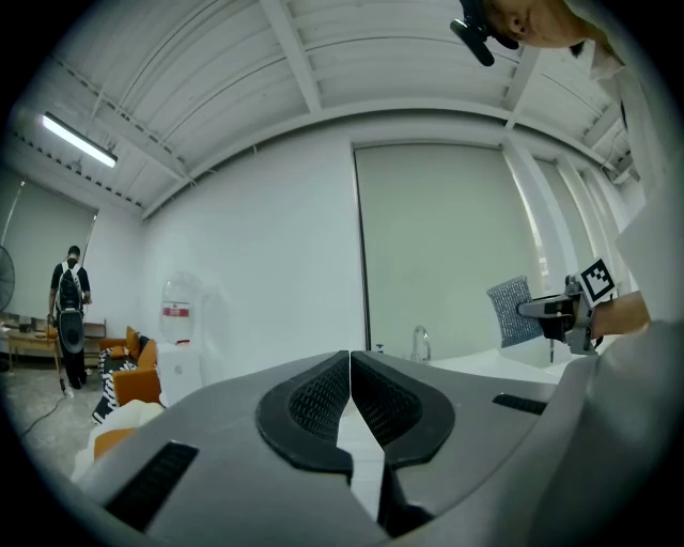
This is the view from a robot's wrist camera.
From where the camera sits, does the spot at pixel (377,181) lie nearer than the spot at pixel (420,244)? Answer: no
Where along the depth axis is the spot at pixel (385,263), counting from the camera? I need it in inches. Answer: 38.0
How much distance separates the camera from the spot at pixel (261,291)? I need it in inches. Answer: 37.9
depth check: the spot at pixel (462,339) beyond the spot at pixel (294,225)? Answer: no
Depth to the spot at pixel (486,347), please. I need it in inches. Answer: 28.8
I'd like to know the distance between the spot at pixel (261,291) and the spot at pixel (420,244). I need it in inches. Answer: 41.5
